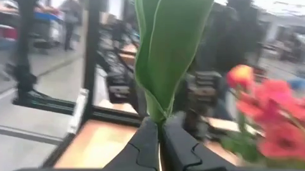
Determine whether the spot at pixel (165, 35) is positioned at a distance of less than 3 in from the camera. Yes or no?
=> No.
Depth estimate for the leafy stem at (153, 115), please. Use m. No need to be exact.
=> 0.10 m.
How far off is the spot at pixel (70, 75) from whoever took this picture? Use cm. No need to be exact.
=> 326 cm.
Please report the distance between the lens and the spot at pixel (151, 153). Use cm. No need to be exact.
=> 7 cm.
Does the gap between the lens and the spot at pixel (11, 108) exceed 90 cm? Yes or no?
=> Yes.
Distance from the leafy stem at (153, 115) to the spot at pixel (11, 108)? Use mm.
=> 2532 mm.
